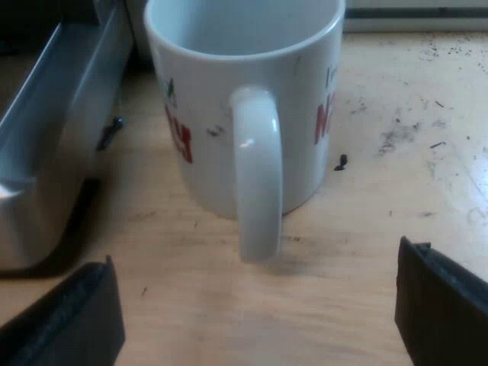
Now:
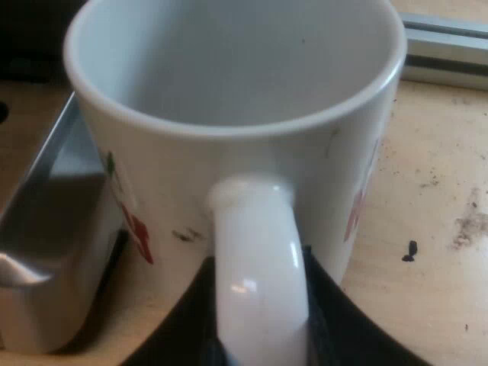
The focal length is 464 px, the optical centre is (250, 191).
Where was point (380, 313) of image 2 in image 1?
[315, 211]
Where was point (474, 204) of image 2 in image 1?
[397, 120]
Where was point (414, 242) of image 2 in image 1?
[344, 155]
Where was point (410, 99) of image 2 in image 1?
[341, 47]
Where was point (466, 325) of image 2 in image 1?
[390, 211]
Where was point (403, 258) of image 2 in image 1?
[335, 169]
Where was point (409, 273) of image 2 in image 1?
[340, 178]
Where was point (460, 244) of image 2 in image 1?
[384, 151]
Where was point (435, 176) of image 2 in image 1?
[363, 103]
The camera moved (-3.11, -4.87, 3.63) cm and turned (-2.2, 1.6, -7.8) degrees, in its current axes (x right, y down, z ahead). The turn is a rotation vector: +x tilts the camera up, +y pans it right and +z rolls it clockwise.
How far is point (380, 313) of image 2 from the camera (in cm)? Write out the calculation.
In image 1: (315, 211)
Lens distortion: small
Without the rotation = (315, 211) rotated by (2.2, -1.6, 7.8) degrees = (300, 201)
Parallax in y = 201 − 313 = -112 px
Pixels from centre = 201 − 191 = 10 px
Depth = (focal length × move down − pixels from centre × move ahead) / parallax = (464 × (-4.87) − 10 × 3.63) / (-112) = (-2259.68 − 36.3) / (-112) = -2295.98 / (-112) = 20.5 cm
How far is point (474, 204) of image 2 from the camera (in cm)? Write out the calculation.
In image 1: (397, 120)
Lens distortion: small
Without the rotation = (397, 120) rotated by (2.2, -1.6, 7.8) degrees = (393, 122)
Parallax in y = 122 − 204 = -82 px
Pixels from centre = 122 − 191 = -69 px
Depth = (focal length × move down − pixels from centre × move ahead) / parallax = (464 × (-4.87) − (-69) × 3.63) / (-82) = (-2259.68 − (-250.47)) / (-82) = -2009.21 / (-82) = 24.5 cm
